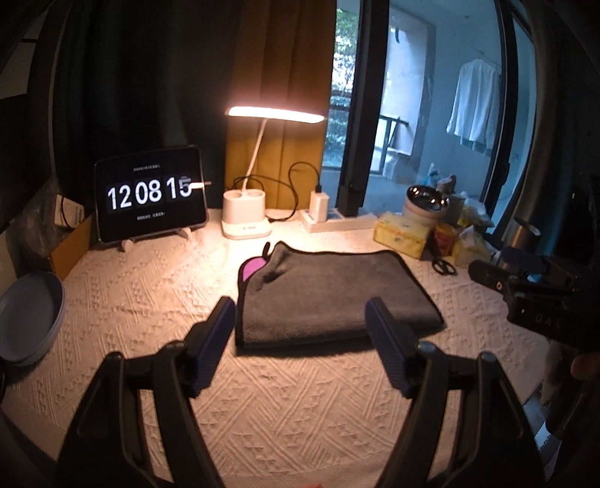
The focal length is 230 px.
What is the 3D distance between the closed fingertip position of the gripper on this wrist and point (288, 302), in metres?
0.187

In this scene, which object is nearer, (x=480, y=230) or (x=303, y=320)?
(x=303, y=320)

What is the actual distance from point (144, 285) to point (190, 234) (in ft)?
0.532

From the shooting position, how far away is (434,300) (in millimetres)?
342

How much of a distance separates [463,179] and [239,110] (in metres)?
2.307

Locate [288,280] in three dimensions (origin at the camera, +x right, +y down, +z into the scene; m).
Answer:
(-0.015, 0.059, 0.353)

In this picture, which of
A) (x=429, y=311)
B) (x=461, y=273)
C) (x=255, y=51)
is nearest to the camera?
(x=429, y=311)

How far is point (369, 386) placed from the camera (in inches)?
8.46

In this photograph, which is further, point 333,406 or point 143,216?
point 143,216

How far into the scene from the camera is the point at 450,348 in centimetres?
25.2

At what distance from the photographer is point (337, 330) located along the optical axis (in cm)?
26.0

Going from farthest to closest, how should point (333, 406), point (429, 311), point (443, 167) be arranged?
point (443, 167), point (429, 311), point (333, 406)

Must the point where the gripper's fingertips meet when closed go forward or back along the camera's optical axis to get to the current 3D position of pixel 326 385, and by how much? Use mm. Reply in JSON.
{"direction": "forward", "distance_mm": 85}

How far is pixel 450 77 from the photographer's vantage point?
1.422 metres

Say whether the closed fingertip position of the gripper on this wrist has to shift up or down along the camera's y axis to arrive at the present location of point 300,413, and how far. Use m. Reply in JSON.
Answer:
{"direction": "down", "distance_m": 0.138}

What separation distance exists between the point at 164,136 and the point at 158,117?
0.049 meters

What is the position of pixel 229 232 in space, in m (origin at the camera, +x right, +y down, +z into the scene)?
(-0.140, -0.021, 0.458)

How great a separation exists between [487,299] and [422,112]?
2.271 metres

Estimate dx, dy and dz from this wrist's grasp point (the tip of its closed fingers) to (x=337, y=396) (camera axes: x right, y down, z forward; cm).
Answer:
(4.3, 13.1, 7.3)

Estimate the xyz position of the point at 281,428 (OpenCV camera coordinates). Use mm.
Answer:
(-15, 180, 168)

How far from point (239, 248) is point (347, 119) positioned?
1.847 feet

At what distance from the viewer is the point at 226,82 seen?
40.0 centimetres

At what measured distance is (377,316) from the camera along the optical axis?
0.097 metres

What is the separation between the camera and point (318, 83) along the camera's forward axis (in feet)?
1.289

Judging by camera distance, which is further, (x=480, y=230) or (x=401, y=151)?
(x=401, y=151)

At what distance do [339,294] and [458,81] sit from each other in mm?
2199

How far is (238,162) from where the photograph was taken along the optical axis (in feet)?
1.626
